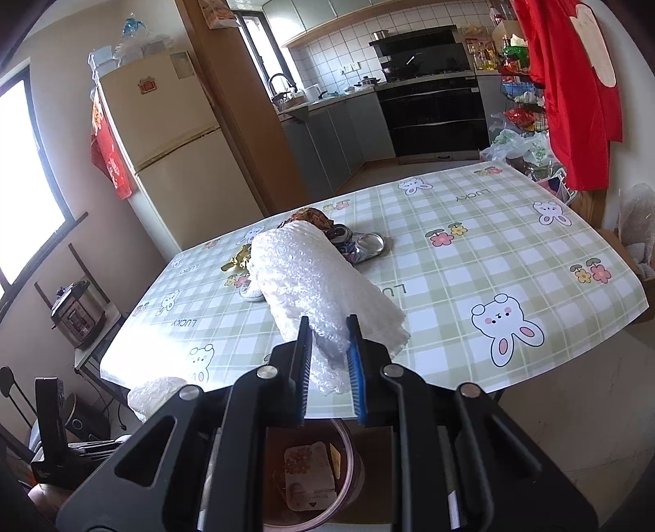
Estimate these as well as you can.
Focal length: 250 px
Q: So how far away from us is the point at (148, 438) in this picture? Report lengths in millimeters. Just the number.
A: 43
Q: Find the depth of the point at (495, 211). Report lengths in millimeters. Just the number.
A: 410
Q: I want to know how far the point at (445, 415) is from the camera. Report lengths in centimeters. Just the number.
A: 6
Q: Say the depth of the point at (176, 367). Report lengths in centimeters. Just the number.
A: 38
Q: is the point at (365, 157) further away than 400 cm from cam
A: nope
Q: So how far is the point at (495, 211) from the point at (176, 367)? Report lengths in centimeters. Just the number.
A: 68
